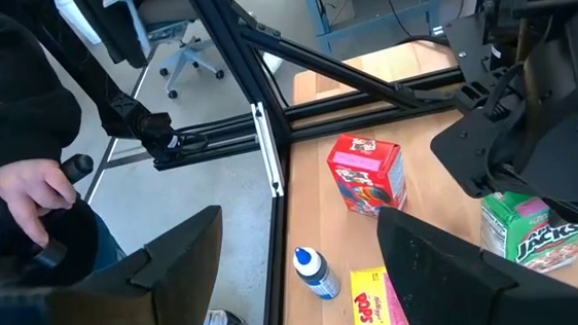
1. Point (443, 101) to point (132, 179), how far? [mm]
2018 millimetres.
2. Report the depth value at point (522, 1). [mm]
163 millimetres.
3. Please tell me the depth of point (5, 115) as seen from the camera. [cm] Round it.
38 centimetres.
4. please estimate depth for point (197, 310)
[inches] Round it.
3 inches.
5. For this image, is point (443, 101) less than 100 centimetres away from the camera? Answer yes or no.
Yes.
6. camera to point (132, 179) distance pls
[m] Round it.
2.09 metres.
